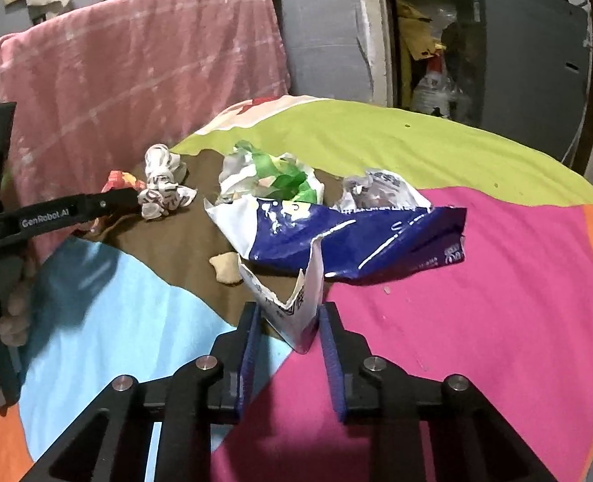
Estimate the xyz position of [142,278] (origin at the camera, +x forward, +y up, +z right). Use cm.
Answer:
(15.9, -2.4, -9.9)

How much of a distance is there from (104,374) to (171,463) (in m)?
0.115

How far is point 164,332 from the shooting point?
128mm

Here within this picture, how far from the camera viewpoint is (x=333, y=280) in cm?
14.2

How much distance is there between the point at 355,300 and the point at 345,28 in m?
0.685

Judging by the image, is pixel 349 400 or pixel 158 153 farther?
pixel 158 153

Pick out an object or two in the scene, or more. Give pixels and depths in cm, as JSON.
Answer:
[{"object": "blue bag", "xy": [357, 239], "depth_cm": 14.1}, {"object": "torn white wrapper", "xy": [298, 303], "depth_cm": 11.1}, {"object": "silvery wrapper", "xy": [380, 189], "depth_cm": 16.3}, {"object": "packet", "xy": [121, 180], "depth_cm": 21.0}, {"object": "tan scrap", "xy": [225, 269], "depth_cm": 15.4}]

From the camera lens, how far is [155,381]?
7.1 cm

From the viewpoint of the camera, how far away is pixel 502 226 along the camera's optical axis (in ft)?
0.480

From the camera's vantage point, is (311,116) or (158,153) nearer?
(158,153)

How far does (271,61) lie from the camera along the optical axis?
1.743 ft

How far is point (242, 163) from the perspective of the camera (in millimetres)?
199

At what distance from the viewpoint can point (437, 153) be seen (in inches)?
8.61

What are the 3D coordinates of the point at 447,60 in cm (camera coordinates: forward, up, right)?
(113.6, 98.5, 84.8)

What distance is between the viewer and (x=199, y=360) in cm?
7.7

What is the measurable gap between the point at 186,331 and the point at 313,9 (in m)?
0.739

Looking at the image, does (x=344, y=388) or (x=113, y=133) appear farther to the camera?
(x=113, y=133)

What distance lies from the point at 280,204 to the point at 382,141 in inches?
5.78
